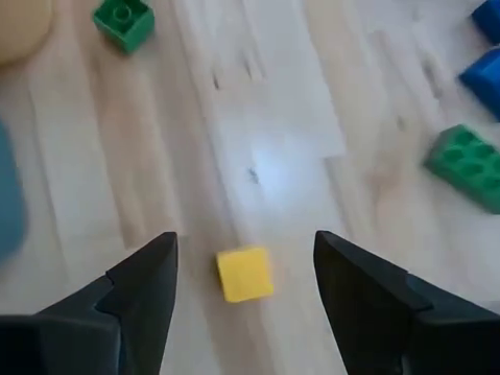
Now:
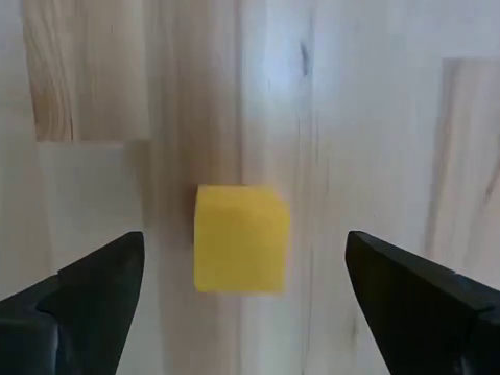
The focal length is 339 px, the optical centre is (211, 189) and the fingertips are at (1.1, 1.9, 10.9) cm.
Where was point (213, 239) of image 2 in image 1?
[230, 271]
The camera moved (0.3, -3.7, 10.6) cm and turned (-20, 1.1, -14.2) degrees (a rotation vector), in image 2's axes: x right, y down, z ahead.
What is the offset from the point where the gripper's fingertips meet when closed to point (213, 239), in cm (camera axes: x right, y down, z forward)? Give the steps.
Same point in image 1: (230, 271)
Lens distortion: small
With the camera's turn undone = (230, 271) rotated by (20, -1.1, 14.2) degrees = (217, 153)
Parallax in y = 153 - 239 = -86 px
Pixels from centre = 153 - 189 = -36 px
Depth = (focal length · move down - pixels from centre · move ahead) / parallax = (339 · (-3.7) - (-36) · 10.6) / (-86) = (-1254.3 - (-381.6)) / (-86) = -872.7 / (-86) = 10.1 cm
Right of the camera = (x - centre x) · depth / focal length = (213 - 211) · 10.1 / 339 = 0.1 cm
Down from the camera = (y - centre y) · depth / focal length = (239 - 189) · 10.1 / 339 = 1.5 cm
From the fingertips = (right, down, depth) - fingertips = (0.1, 1.5, 10.1) - (1.1, 1.9, 10.9) = (-1.0, -0.4, -0.8) cm
Between the fingers? yes
